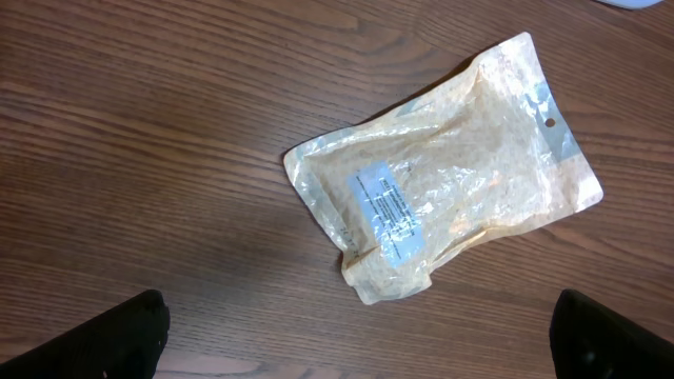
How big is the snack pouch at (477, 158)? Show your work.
True size ≈ 22.1 cm
Opposite edges: (328, 234), (560, 117)
Size in pixels = √((560 - 328)² + (234 - 117)²) = 260 px
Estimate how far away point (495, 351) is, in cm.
31.9
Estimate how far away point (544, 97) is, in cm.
28.9
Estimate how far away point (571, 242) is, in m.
0.330
